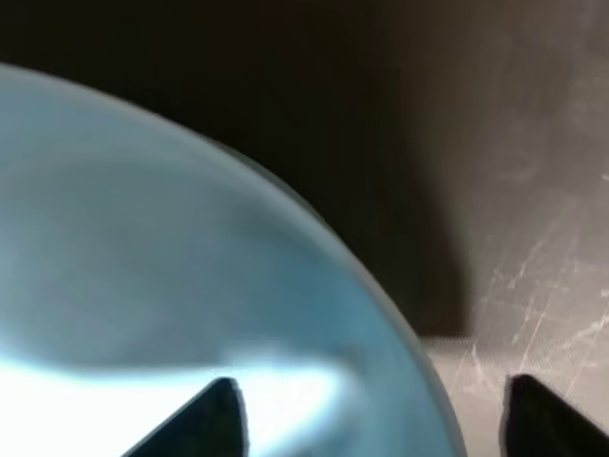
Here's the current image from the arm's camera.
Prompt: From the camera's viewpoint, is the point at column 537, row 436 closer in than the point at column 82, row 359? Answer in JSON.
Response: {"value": true}

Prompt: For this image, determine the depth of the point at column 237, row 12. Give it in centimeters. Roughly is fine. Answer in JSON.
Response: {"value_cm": 9}

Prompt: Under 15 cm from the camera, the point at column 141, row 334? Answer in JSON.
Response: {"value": true}

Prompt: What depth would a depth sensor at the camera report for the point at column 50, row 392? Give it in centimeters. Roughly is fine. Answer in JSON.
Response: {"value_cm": 11}

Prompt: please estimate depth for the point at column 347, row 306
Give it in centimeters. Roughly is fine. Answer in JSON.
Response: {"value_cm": 10}

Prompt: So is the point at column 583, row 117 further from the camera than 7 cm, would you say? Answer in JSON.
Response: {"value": true}

